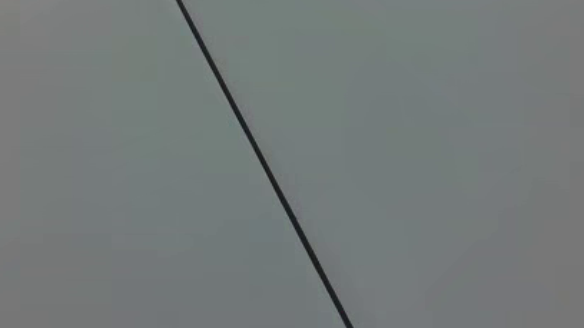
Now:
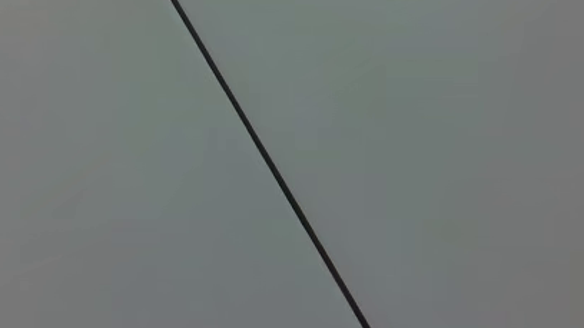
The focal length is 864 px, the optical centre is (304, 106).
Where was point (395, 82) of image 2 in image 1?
[412, 133]
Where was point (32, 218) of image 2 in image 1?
[58, 254]
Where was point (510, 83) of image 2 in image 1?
[524, 139]
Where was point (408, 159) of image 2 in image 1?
[422, 211]
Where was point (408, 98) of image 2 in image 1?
[424, 149]
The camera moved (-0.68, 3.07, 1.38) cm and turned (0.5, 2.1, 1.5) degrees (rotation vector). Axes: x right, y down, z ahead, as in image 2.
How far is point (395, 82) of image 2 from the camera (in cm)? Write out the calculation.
In image 1: (412, 133)
Lens distortion: small
With the camera's turn undone = (412, 133) rotated by (-0.5, -2.1, -1.5) degrees = (381, 138)
Parallax in y = 138 − 82 = 56 px
Pixels from centre = 138 − 106 = 32 px
Depth = (focal length × move down − pixels from centre × move ahead) ÷ parallax = (864 × 3.07 − 32 × 1.38) ÷ 56 = (2652.48 − 44.16) ÷ 56 = 2608.32 ÷ 56 = 46.6 cm
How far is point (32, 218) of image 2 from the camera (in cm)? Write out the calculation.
In image 1: (58, 254)
Lens distortion: small
With the camera's turn undone = (58, 254) rotated by (-0.5, -2.1, -1.5) degrees = (27, 270)
Parallax in y = 270 − 218 = 52 px
Pixels from centre = 270 − 106 = 164 px
Depth = (focal length × move down − pixels from centre × move ahead) ÷ parallax = (864 × 3.07 − 164 × 1.38) ÷ 52 = (2652.48 − 226.32) ÷ 52 = 2426.16 ÷ 52 = 46.7 cm
